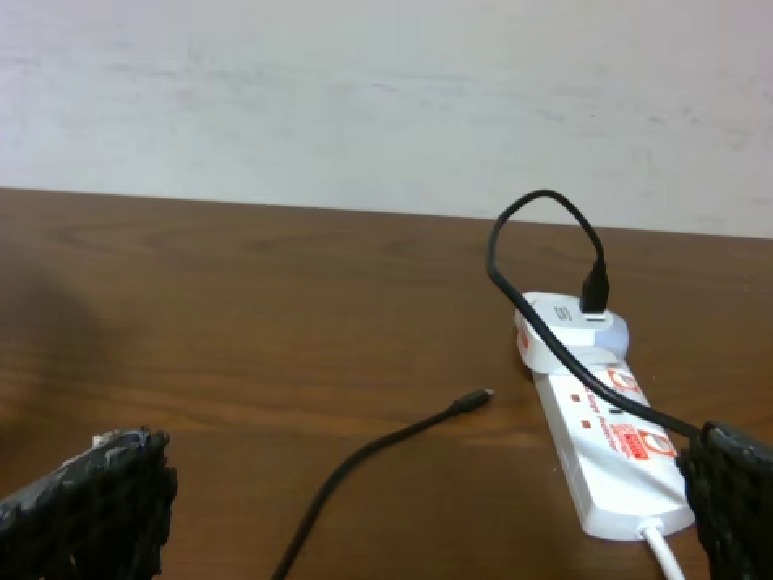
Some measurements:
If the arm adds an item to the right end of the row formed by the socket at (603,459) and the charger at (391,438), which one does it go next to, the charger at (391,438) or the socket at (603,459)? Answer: The socket.
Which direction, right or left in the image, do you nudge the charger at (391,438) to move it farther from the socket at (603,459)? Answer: Left.
